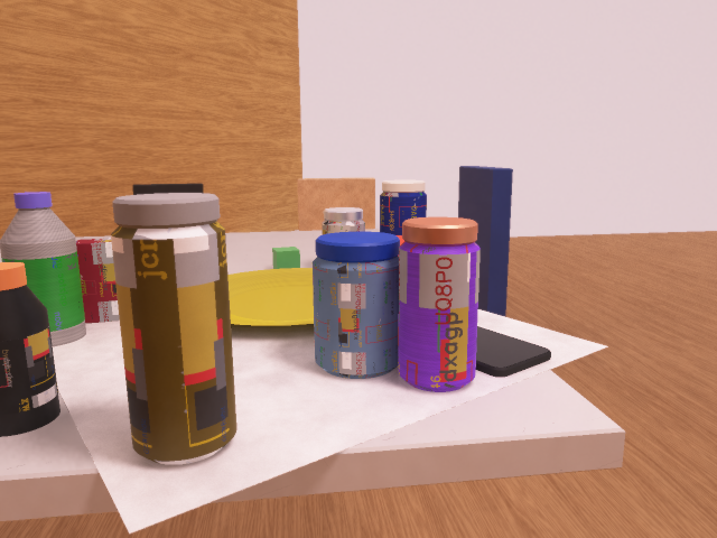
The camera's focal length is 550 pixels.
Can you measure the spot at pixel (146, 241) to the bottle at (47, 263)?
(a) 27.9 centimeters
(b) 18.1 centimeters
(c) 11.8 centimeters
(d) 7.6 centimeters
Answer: (a) 27.9 centimeters
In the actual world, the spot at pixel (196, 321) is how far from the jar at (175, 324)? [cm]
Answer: 1.1 centimeters.
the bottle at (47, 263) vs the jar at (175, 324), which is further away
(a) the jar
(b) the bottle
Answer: (b) the bottle
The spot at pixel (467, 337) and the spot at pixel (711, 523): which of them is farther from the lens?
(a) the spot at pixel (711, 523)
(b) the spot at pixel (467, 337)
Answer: (a) the spot at pixel (711, 523)
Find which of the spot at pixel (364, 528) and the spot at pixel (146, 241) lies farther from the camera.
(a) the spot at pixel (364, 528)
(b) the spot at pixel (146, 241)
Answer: (a) the spot at pixel (364, 528)
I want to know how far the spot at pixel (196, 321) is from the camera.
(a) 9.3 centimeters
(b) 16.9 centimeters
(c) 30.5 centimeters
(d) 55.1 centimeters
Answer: (c) 30.5 centimeters
